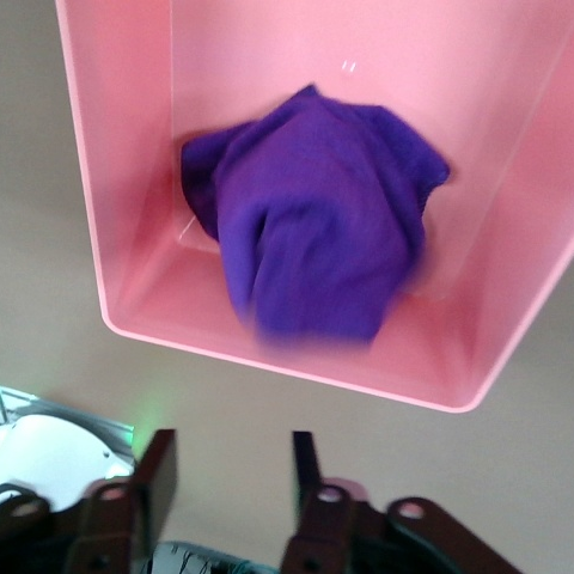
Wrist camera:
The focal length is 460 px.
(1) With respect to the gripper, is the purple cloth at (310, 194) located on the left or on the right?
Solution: right
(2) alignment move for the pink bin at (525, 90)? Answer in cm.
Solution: 16.1 centimeters right, then 16.2 centimeters up
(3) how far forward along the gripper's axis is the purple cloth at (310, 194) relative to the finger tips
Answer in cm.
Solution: about 9.9 centimeters
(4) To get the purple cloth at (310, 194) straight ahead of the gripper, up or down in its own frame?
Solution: up
